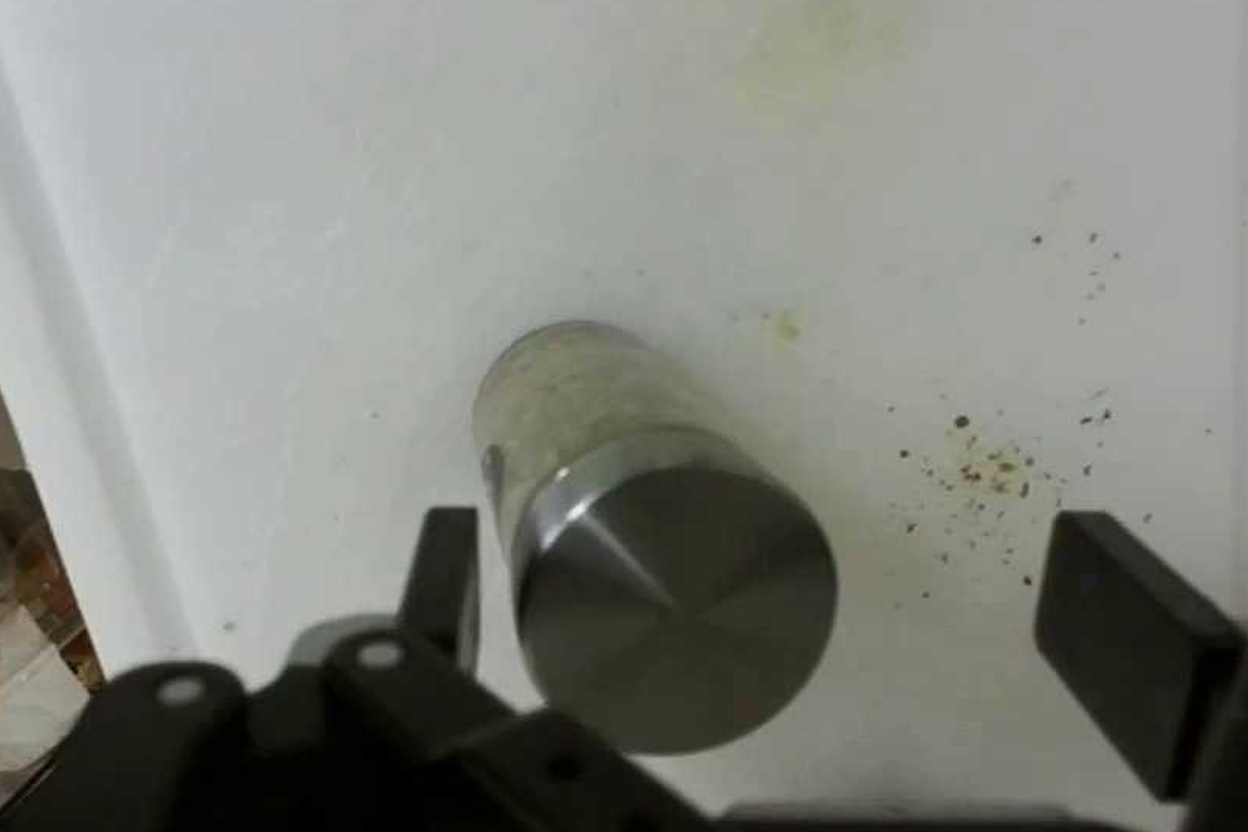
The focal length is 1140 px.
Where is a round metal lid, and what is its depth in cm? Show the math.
Location: (677, 597)
Edge pixels: (534, 680), (822, 536)
Apparent size = sqrt((822 - 534)^2 + (680 - 536)^2) = 322 px
Physical size ≈ 4.5 cm
Depth = focal length * physical size / apparent size = 1140 * 4.5 / 322 = 15.9 cm
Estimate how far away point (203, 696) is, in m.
0.108
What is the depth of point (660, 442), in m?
0.163
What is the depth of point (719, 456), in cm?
16.1
